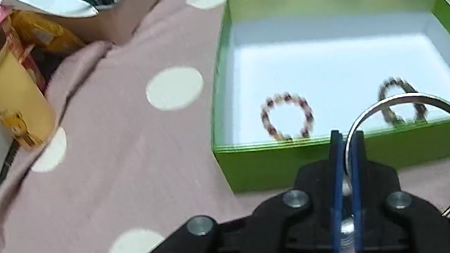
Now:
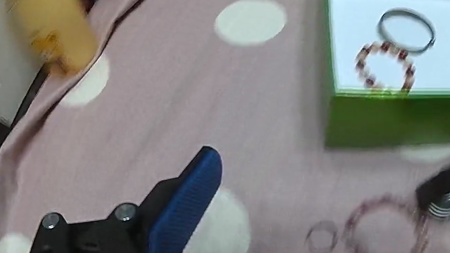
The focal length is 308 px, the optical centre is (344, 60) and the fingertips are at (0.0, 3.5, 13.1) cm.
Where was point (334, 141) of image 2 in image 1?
[238, 188]
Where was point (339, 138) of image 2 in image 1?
[241, 185]
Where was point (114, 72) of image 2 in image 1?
[69, 141]
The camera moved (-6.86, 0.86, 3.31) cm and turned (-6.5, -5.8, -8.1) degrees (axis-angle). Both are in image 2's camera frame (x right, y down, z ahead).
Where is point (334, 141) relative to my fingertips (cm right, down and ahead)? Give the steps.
Same point in image 1: (238, 188)
Lens distortion: too large to triangulate
Depth ≈ 21.2 cm
Right of the camera = (x - centre x) * depth / focal length = (334 - 344) * 21.2 / 308 = -0.7 cm
Down from the camera = (y - centre y) * depth / focal length = (141 - 60) * 21.2 / 308 = 5.6 cm
Offset = (right, down, depth) - fingertips = (-0.7, 5.6, 21.2) - (0.0, 3.5, 13.1) = (-0.7, 2.1, 8.1) cm
Between the fingers? no
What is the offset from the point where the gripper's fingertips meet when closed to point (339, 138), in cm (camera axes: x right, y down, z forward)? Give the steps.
Same point in image 1: (241, 185)
Lens distortion: too large to triangulate
Depth ≈ 20.8 cm
Right of the camera = (x - centre x) * depth / focal length = (339 - 344) * 20.8 / 308 = -0.3 cm
Down from the camera = (y - centre y) * depth / focal length = (138 - 60) * 20.8 / 308 = 5.3 cm
Offset = (right, down, depth) - fingertips = (-0.3, 5.3, 20.8) - (0.0, 3.5, 13.1) = (-0.3, 1.8, 7.7) cm
Between the fingers? no
